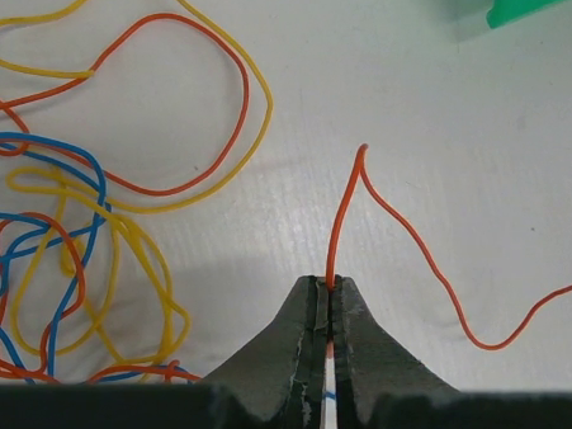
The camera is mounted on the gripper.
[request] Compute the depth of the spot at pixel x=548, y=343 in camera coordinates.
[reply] 24.1 cm
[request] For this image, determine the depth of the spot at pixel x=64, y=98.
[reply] 20.5 cm
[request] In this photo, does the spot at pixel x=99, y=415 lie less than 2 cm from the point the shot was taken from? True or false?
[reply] False
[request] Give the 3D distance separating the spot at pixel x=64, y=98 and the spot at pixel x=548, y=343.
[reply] 22.7 cm
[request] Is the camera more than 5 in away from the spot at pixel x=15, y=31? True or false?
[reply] True
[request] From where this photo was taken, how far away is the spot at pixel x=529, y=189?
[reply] 24.0 cm
